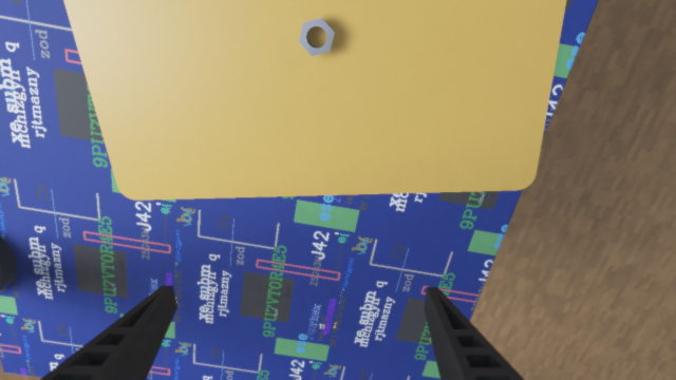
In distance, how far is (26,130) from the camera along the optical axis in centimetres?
36.1

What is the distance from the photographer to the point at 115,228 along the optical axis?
401 millimetres

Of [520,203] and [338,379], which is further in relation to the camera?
[520,203]

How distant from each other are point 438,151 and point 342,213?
0.110m

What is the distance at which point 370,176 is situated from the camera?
0.370 meters

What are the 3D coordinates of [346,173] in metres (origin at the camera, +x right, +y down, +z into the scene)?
(0.008, -0.015, 0.370)

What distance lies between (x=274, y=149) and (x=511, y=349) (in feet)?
5.524

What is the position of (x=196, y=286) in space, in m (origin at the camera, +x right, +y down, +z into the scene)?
(-0.155, 0.106, 0.428)

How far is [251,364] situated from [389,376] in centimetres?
16.7

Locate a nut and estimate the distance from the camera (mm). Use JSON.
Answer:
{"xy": [305, 36], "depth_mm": 309}

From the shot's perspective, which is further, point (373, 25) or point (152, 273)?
point (152, 273)

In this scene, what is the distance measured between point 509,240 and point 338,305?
1197mm

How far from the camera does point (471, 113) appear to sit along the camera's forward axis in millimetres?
344

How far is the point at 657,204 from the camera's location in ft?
4.509

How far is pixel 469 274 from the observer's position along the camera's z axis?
41.3cm

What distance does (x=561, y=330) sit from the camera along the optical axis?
161.2cm

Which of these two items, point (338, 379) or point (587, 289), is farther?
point (587, 289)

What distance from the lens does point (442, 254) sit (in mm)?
404
